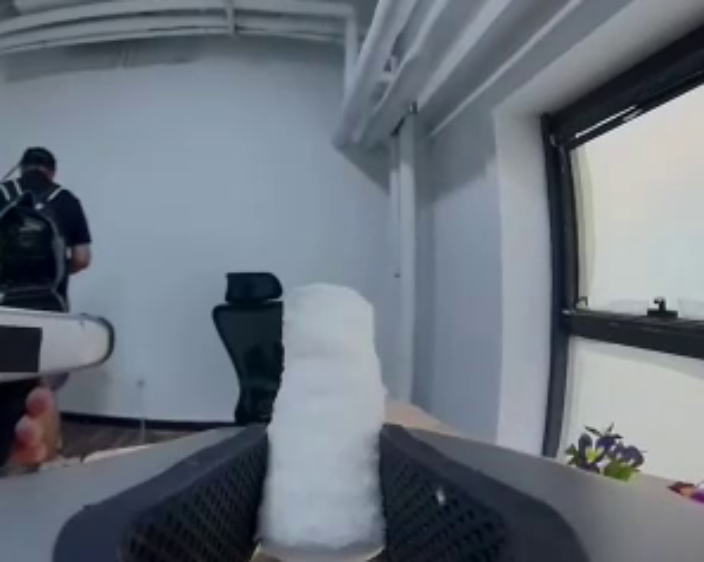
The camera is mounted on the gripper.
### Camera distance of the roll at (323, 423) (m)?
approximately 0.10 m

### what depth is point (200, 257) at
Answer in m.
approximately 2.20 m

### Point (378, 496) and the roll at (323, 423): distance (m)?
approximately 0.03 m

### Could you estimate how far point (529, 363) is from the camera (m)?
approximately 1.40 m

